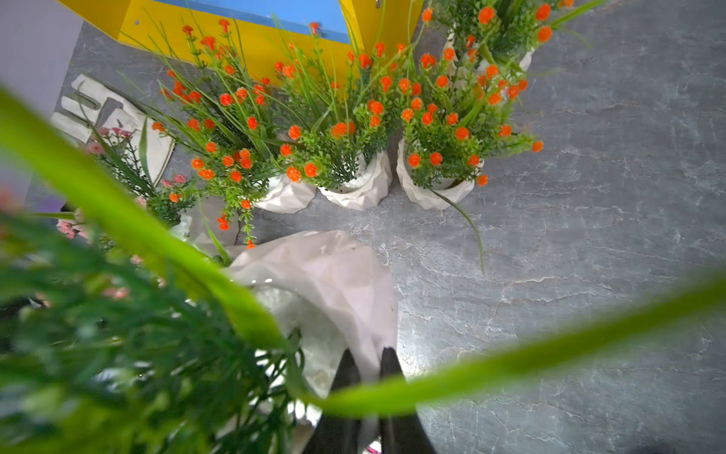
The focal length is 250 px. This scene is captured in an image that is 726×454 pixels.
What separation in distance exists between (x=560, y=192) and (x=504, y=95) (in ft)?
0.643

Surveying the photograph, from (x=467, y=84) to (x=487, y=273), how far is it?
0.209 meters

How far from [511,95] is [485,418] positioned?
12.67 inches

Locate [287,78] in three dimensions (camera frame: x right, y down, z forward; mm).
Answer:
(-59, -100, 192)

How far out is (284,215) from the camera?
1.206 ft

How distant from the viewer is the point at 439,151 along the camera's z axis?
205 millimetres

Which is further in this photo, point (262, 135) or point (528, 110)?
point (528, 110)

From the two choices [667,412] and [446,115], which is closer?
[446,115]

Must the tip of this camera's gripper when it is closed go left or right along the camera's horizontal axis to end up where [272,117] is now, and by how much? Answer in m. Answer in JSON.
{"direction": "left", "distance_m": 0.079}

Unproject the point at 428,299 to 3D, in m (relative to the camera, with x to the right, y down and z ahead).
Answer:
(0.080, 0.092, 0.319)

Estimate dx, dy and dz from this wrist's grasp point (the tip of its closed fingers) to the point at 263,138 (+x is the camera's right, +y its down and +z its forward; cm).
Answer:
(-8.5, -11.4, 11.6)

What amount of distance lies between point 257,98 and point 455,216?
0.247 meters

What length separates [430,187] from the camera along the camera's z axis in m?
0.253

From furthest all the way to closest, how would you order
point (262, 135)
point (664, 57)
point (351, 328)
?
1. point (664, 57)
2. point (262, 135)
3. point (351, 328)

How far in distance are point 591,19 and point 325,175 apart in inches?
14.95

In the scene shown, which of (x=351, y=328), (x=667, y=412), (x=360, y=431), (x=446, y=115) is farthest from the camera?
(x=667, y=412)

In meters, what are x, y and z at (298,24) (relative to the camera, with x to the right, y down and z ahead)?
(-0.057, -0.157, 0.219)

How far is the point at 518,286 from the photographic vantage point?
0.301m

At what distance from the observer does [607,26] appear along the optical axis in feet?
0.999

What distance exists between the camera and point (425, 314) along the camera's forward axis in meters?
0.318

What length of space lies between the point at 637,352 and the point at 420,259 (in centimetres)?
24.4

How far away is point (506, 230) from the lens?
0.308 m

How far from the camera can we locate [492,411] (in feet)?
0.971

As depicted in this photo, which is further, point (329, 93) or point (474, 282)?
point (474, 282)

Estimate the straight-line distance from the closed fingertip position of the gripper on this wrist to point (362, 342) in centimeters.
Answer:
1.5

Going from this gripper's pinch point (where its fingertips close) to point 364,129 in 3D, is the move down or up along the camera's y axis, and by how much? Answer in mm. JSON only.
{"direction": "up", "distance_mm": 115}

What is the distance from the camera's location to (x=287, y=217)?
1.201ft
